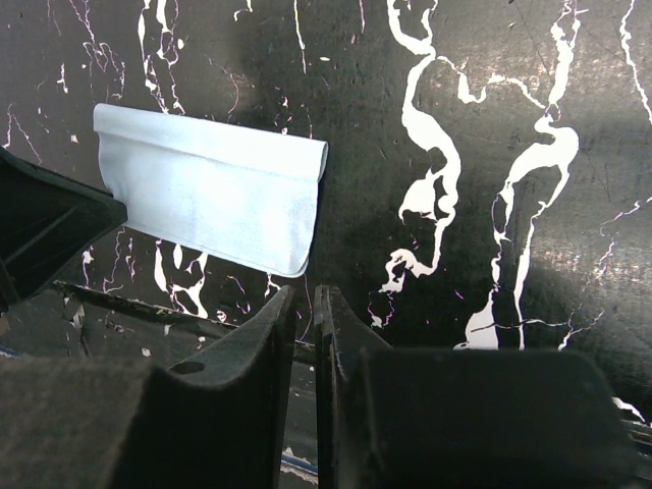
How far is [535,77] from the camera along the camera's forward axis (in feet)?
0.465

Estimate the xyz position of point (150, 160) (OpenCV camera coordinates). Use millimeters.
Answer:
(-97, -48, 219)

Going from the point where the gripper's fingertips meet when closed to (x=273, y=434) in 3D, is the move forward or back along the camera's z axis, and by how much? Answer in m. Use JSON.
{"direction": "back", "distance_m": 0.063}

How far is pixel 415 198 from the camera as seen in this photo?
0.168 m

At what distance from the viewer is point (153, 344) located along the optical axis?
25.5 cm

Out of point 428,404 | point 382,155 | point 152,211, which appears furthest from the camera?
point 152,211

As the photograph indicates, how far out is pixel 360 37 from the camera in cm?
16.3

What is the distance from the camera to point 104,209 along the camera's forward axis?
21.9cm

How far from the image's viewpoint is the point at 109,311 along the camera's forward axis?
0.872 feet

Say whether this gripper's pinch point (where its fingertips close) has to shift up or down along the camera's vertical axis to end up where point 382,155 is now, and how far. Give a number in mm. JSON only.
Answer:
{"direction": "up", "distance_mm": 56}

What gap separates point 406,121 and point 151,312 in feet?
0.624

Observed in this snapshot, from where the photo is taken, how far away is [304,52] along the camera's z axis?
0.570 feet

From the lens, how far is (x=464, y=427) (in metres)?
0.031

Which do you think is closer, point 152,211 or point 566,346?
point 566,346

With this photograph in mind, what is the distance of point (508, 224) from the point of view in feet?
0.508

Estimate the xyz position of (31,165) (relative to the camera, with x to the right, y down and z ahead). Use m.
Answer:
(-0.128, -0.036, 0.172)

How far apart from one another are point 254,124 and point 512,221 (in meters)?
0.123

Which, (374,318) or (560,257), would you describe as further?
(374,318)

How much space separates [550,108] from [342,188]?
0.280ft

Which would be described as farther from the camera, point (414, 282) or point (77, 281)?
point (77, 281)

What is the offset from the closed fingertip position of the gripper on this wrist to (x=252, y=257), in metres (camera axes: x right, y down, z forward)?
(-0.030, -0.012, 0.056)

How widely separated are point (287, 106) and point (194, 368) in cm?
14.1

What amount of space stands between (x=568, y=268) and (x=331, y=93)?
4.66 inches

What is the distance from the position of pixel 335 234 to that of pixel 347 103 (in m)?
0.058

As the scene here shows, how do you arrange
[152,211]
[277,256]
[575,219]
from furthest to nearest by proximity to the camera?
1. [152,211]
2. [277,256]
3. [575,219]

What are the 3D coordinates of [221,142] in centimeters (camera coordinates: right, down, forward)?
(-5.2, -5.3, 19.8)

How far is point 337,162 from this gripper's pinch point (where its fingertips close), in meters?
0.063
